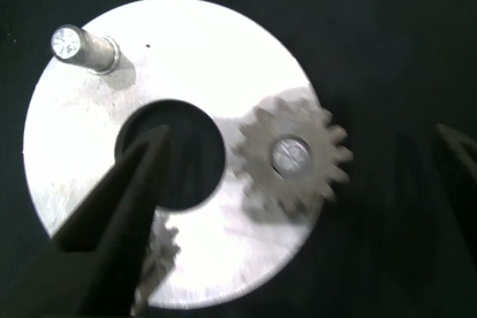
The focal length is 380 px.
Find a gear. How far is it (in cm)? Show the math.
Location: (290, 152)
Opposite edges: (241, 129), (346, 182)
Span in pixels = sqrt((346 - 241)^2 + (182 - 129)^2) = 118 px
Actual span ≈ 4.3 cm
Distance = focal length * actual span / span in pixels = 380 * 4.3 / 118 = 13.8 cm
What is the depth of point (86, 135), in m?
0.170
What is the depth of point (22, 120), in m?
0.180
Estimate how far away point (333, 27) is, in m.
0.164
